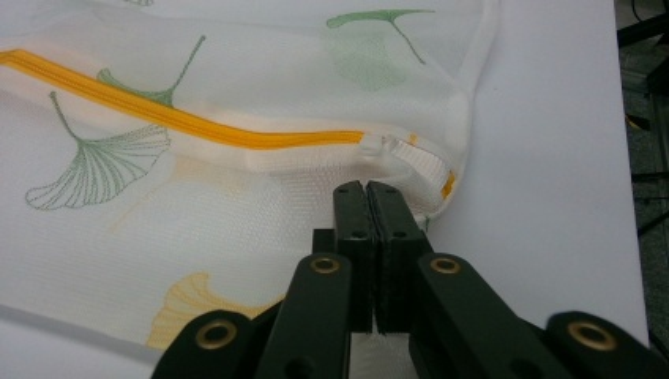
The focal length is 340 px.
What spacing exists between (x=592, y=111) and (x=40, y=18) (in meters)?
0.280

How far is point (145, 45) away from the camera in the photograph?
0.165 meters

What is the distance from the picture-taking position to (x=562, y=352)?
53mm

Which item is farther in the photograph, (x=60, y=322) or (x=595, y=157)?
(x=595, y=157)

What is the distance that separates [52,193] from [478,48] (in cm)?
19.6

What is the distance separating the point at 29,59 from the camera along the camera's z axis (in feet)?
0.507

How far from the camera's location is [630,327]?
0.366 feet

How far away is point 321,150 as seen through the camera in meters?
0.126

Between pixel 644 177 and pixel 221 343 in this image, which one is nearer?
pixel 221 343

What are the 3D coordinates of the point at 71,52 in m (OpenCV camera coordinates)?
(-0.124, -0.065, 0.161)

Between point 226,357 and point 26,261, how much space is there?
0.110m

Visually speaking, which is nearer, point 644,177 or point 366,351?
point 366,351

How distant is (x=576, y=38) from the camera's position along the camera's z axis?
18.5 cm

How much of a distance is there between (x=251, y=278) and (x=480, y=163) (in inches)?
4.02

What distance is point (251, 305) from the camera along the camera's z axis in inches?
3.78

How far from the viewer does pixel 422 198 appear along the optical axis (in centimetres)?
12.1

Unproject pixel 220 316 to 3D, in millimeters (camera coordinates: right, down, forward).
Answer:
(-20, 22, 59)
